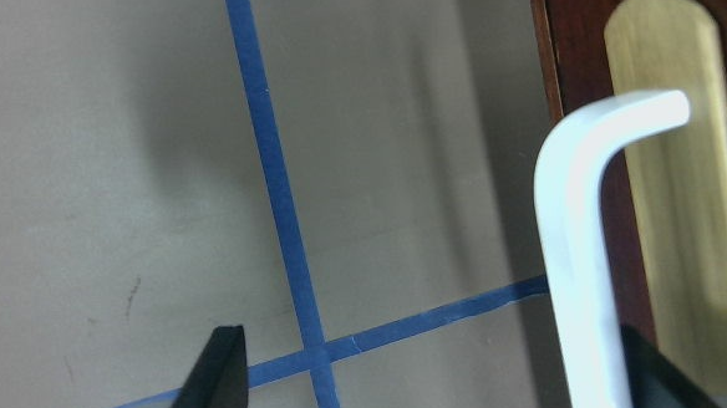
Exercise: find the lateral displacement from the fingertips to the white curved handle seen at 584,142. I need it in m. Approximately 0.037 metres to the right.
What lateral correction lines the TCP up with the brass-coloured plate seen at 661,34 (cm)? 6.0 centimetres to the right, more or less.
